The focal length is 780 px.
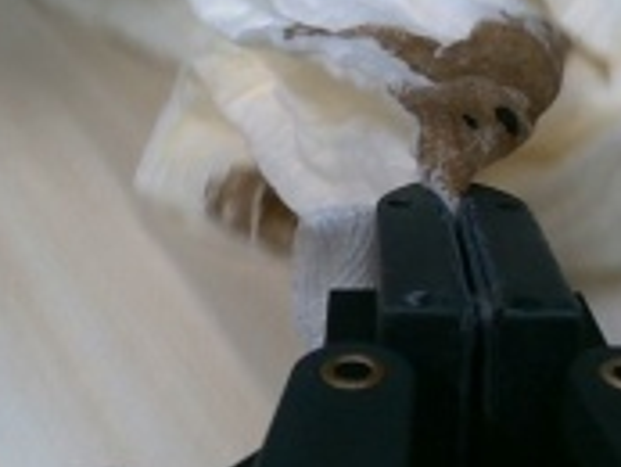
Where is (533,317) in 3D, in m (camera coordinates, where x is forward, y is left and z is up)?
(0.073, -0.021, -0.008)

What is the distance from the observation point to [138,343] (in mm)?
207

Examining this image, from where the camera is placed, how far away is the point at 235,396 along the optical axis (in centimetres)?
19.5

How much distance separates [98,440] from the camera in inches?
7.70

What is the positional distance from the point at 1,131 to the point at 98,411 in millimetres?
105

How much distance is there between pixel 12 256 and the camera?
22.9 centimetres

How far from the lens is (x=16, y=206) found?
238mm

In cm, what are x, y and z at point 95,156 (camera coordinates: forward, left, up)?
(24.2, 6.5, 2.4)

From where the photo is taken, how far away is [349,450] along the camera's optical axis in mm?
61

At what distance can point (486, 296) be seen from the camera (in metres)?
0.079

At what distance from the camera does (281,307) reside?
20.5 centimetres

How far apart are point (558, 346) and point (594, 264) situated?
0.404 ft

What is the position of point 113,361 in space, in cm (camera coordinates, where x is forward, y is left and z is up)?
(20.6, 5.0, -3.2)

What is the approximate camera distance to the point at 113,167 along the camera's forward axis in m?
0.239

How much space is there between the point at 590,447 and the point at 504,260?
2.4cm
